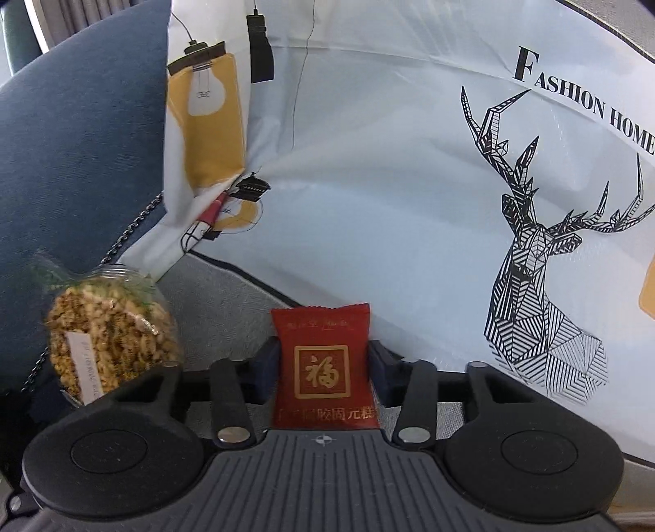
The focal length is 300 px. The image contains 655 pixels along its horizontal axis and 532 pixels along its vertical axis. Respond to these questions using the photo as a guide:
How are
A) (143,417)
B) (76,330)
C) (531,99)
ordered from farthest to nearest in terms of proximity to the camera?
(531,99)
(76,330)
(143,417)

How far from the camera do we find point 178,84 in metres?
0.141

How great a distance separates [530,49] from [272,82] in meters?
0.209

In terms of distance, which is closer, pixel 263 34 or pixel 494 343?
pixel 494 343

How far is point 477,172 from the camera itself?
183 mm

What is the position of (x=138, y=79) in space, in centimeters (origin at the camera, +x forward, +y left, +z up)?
(13.1, 11.3, 11.9)

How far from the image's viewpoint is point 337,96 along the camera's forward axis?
0.208 m

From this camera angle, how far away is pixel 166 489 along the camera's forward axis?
0.037 metres

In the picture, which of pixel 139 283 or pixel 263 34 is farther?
pixel 263 34

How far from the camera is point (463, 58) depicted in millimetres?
157

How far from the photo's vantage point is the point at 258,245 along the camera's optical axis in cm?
21.0

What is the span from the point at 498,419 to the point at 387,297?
133 mm

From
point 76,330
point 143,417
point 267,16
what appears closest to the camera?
point 143,417

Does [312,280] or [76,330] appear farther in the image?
[312,280]

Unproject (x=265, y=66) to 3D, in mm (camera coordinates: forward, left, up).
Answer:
(211, 50, 175)

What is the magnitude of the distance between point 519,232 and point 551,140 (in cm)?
7.3

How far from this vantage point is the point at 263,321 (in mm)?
177

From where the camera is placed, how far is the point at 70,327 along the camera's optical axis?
10.5cm

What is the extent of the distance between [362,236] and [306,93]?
12.7cm

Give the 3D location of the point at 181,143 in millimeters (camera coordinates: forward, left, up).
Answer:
(164, 90, 82)

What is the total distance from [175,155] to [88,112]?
6.7cm

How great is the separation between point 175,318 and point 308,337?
0.326 feet

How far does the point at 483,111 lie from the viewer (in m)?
0.166
